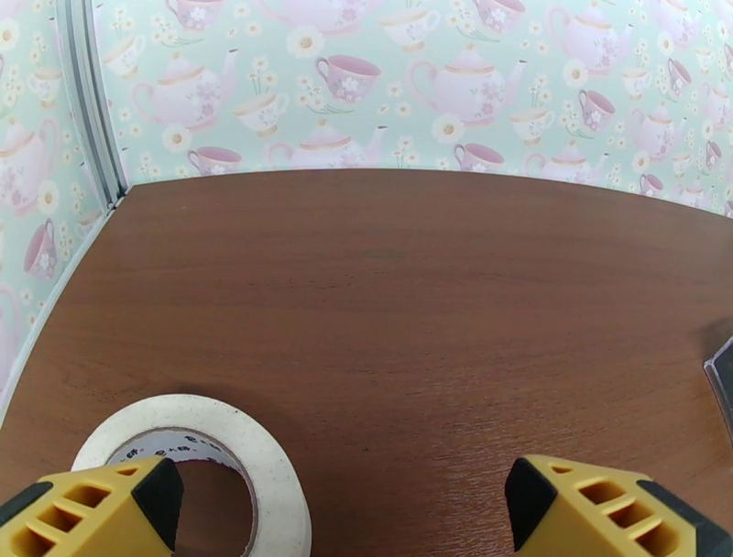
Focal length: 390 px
Depth check: is the tape at column 197, row 412 in front of the surface at column 90, row 357 from the camera's point of view? Answer yes or no.
Answer: Yes
Not the pixel distance, the real one: how far is the surface at column 90, row 357 from the tape at column 197, row 412? [millimeters]
Answer: They're about 126 mm apart.
I want to know how far the surface at column 507, row 203 is from the camera. [millimeters]
Answer: 351 mm.
Could you work out the distance between the surface at column 315, row 349 and the surface at column 128, row 206? [millimeters]
Answer: The distance is about 278 mm.
Tell me how far into the scene the surface at column 260, row 461 sits, measured from the camera. [millimeters]
Answer: Roughly 145 mm.
